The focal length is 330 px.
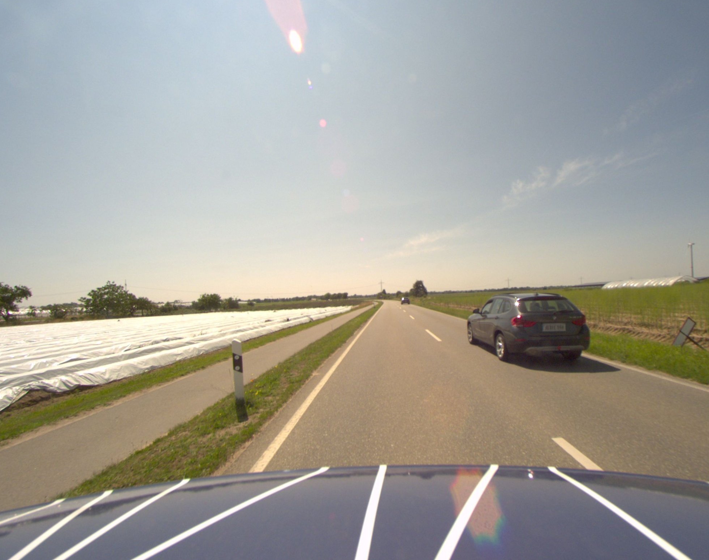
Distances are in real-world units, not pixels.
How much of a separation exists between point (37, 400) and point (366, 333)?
10865 millimetres

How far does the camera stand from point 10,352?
19427mm

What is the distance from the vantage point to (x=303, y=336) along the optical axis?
18618 mm

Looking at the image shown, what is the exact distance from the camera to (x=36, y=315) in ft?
217

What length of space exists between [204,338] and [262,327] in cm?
772

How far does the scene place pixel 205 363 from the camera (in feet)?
41.0

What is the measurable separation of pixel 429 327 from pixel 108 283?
8870cm

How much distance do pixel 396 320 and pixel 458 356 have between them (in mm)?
14635

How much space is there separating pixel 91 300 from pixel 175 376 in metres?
86.5

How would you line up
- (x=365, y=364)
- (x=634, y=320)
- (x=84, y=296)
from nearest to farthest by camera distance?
(x=634, y=320) < (x=365, y=364) < (x=84, y=296)

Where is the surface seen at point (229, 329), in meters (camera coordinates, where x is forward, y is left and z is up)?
(26.55, 9.59, -3.90)

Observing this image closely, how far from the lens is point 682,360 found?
6691 millimetres

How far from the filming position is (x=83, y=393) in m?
9.48

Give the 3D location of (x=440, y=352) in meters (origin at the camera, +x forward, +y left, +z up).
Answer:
(9.44, -2.60, -2.16)

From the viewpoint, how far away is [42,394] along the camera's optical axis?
869 cm

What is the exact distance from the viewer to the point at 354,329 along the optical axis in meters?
18.0

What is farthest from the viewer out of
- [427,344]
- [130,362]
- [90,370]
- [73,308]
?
[73,308]

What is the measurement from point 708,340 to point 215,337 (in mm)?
22454

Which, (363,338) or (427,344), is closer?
(427,344)

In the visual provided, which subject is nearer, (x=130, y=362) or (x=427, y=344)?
(x=427, y=344)

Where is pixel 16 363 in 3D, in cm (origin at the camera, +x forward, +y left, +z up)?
(1412, 1321, -333)

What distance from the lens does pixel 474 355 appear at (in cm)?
862

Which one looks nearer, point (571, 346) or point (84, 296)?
point (571, 346)
